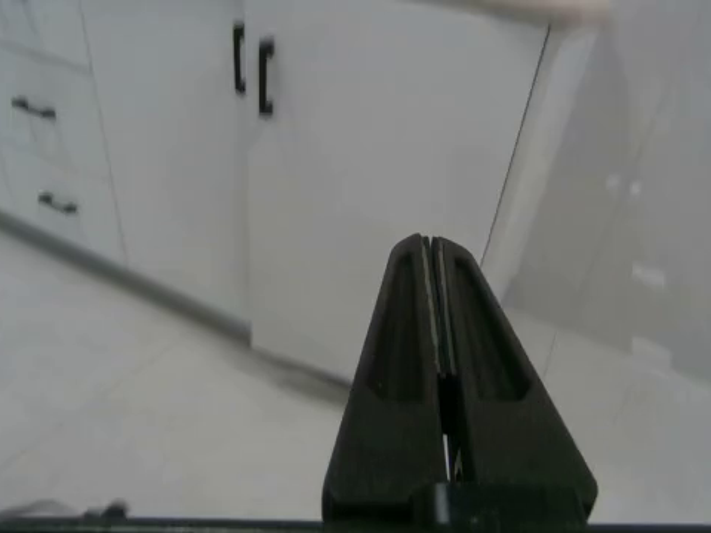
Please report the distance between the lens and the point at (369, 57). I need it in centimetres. I'd estimate 61.2cm.
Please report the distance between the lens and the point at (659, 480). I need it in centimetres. I'd estimate 92.8cm.
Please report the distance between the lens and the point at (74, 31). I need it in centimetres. I'd estimate 85.0cm.
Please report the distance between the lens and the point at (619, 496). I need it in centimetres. I'd estimate 89.0cm.
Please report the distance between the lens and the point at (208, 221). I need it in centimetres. I'd estimate 88.0cm.
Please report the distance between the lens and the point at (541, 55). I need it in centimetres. I'd estimate 51.1cm.
